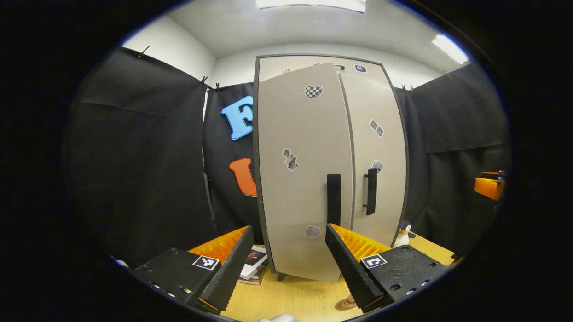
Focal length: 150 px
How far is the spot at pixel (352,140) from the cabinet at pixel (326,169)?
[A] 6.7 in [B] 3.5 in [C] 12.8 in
B
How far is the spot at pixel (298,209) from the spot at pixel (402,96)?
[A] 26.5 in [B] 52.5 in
B
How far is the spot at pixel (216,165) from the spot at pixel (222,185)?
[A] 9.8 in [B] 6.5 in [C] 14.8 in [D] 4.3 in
B
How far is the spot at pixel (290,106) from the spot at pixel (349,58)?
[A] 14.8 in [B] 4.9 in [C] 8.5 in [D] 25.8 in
A
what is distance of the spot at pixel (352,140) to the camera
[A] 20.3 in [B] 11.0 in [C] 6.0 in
B
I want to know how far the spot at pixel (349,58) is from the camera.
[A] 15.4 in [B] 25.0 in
A
